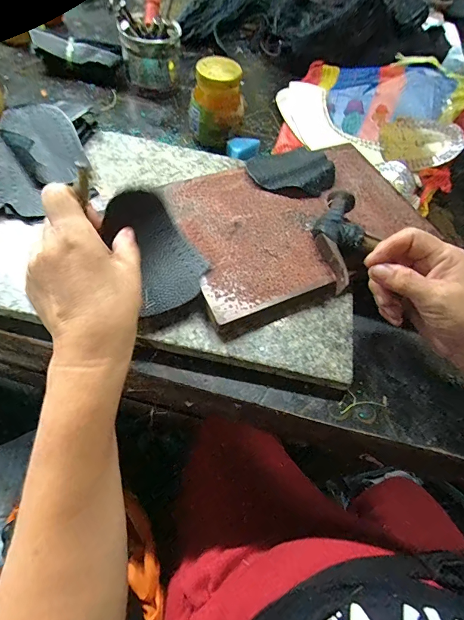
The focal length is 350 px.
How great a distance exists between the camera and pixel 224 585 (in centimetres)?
35.4

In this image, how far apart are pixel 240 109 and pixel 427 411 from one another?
0.41m

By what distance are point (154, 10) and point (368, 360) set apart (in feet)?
1.84

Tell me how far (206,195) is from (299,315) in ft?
0.54

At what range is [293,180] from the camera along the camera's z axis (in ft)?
1.30

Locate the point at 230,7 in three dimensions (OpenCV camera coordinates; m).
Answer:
(-0.003, -0.560, 0.651)

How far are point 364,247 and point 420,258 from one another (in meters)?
0.06

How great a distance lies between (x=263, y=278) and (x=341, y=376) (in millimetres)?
114

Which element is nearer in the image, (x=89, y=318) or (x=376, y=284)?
(x=89, y=318)

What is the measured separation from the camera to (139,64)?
1.679ft

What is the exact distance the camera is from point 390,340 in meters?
0.36

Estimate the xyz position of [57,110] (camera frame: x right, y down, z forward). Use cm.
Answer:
(-20.7, -23.7, 41.7)

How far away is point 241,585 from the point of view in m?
0.35

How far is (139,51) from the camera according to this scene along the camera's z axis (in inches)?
19.69

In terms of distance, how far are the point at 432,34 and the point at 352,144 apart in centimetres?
44.1

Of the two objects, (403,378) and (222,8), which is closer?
(403,378)

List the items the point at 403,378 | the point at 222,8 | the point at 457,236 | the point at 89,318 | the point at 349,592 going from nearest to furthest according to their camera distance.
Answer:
the point at 89,318, the point at 349,592, the point at 403,378, the point at 457,236, the point at 222,8

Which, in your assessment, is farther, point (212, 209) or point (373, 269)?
point (212, 209)

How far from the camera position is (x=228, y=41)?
2.158 ft

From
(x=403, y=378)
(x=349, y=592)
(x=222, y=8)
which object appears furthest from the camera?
(x=222, y=8)

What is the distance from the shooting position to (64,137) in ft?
1.34

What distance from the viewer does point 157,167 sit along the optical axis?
0.43 m

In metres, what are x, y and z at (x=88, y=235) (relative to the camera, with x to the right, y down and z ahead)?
(-0.095, -0.049, 0.234)
